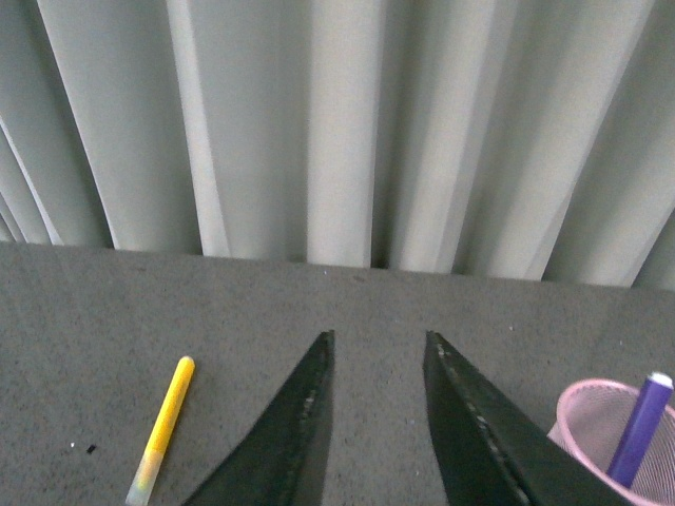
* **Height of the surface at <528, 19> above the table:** 306 mm
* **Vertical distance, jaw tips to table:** 249 mm
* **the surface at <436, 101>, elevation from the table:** 224 mm
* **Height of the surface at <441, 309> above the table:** 0 mm
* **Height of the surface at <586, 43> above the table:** 290 mm
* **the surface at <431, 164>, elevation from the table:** 154 mm
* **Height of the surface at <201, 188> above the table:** 105 mm
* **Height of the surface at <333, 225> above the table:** 66 mm
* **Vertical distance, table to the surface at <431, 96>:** 228 mm
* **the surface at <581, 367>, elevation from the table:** 0 mm
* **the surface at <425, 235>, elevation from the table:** 58 mm
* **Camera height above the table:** 322 mm
